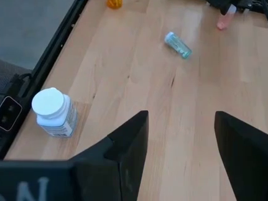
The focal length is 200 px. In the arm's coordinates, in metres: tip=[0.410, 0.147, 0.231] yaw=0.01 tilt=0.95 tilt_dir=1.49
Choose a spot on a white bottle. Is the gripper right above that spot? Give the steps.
White bottle: pixel (54, 112)
Where the gripper would land: (150, 185)
Offset right in the picture: about -0.134 m
Offset up in the picture: about 0.072 m
Picture right, in the arm's axes = (cos(yaw), sin(yaw)) = (cos(0.01), sin(0.01)) = (1.000, 0.010)
Picture up, in the arm's axes = (-sin(yaw), cos(yaw)) = (-0.010, 1.000)
Move = offset right * picture right + offset up * picture up = -0.134 * (1.000, 0.010) + 0.072 * (-0.010, 1.000) = (-0.135, 0.071) m
Target = tip + move = (0.410, 0.147) + (-0.135, 0.071) = (0.275, 0.218) m
Length of the move = sqrt((-0.135)^2 + 0.071^2) = 0.153 m
Lined up (within 0.02 m)? 0.153 >= 0.02, so no
